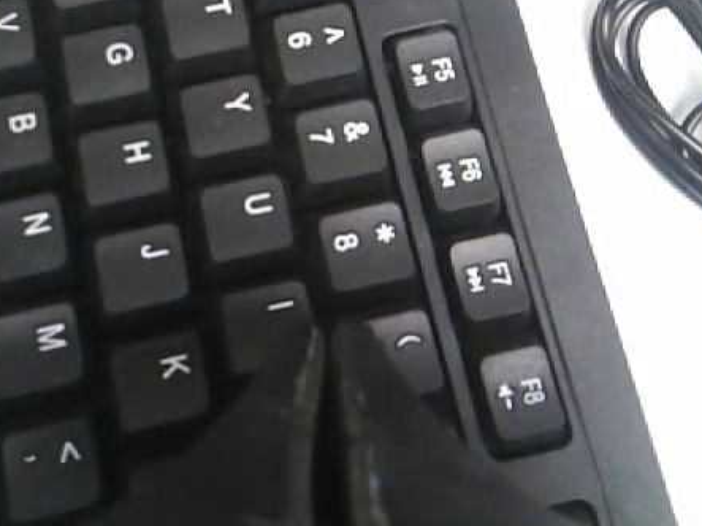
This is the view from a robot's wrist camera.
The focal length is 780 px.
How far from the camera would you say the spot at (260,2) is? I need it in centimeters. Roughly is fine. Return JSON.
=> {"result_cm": 14}
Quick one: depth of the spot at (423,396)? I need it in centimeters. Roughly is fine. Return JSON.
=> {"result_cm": 13}
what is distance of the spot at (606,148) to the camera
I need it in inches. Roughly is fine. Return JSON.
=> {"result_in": 6}
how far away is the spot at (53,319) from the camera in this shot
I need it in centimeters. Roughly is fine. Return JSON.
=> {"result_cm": 13}
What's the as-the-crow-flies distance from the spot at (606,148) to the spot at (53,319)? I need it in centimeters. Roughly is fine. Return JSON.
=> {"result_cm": 11}
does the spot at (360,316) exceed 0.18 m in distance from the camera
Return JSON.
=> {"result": false}
